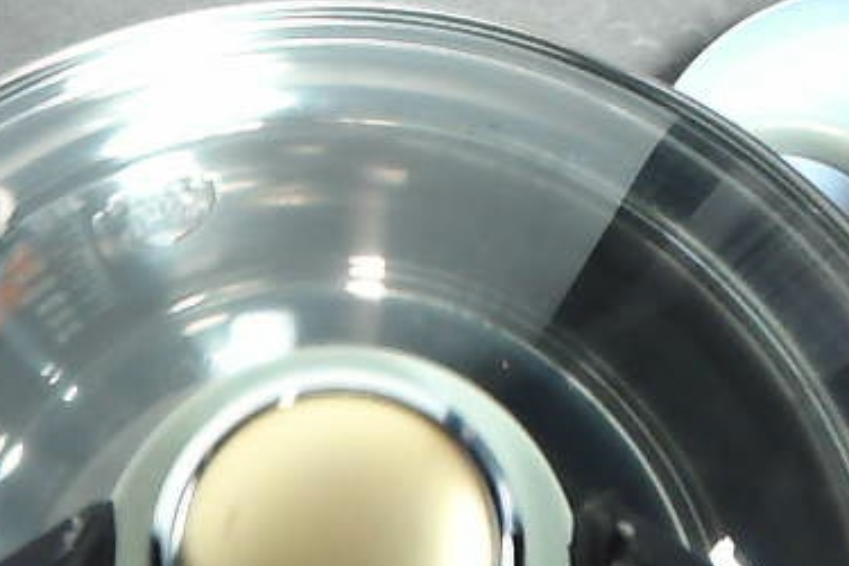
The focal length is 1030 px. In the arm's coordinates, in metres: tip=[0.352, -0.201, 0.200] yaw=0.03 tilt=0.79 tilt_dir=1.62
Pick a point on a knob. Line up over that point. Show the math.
Knob: pixel (336, 539)
Spot straight below the gripper: (346, 533)
Error right in the image: about -0.001 m
Error up in the image: about -0.002 m
Image right, in the arm's axes = (cos(yaw), sin(yaw)) = (cos(0.03), sin(0.03)) = (1.000, 0.030)
Image up, in the arm's axes = (-sin(yaw), cos(yaw)) = (-0.030, 1.000)
Move = error right * image right + error up * image up = -0.001 * (1.000, 0.030) + (-0.002) * (-0.030, 1.000) = (-0.001, -0.002) m
New position = tip + move = (0.352, -0.201) + (-0.001, -0.002) = (0.351, -0.203) m
Length of the move = sqrt((-0.001)^2 + (-0.002)^2) = 0.002 m
Already lined up (within 0.02 m)? 0.002 < 0.02, so yes
